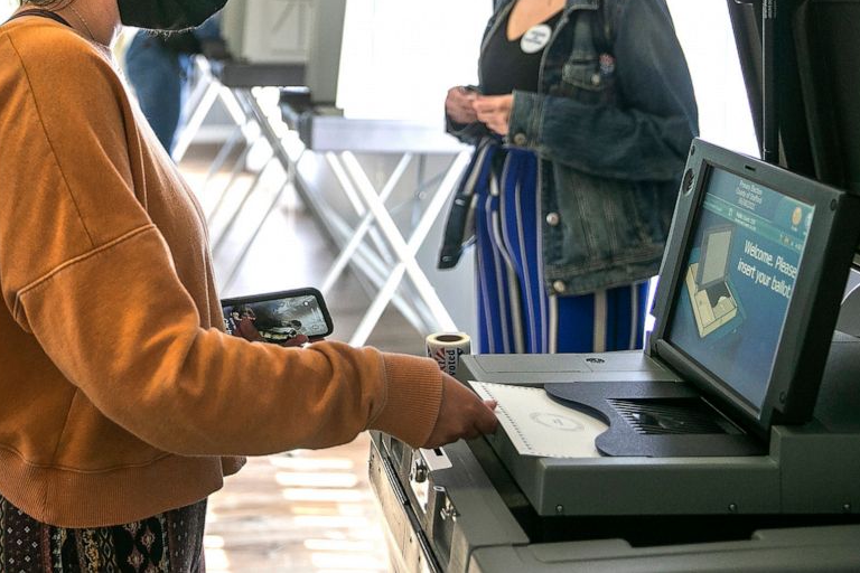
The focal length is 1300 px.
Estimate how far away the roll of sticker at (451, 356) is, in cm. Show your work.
Opposite edges: (426, 351), (471, 351)
True span ≈ 4.5 cm
Apparent span = 471 − 426 = 45 px
Distance = focal length × true span ÷ apparent span = 1300 × 4.5 ÷ 45 = 130.0 cm
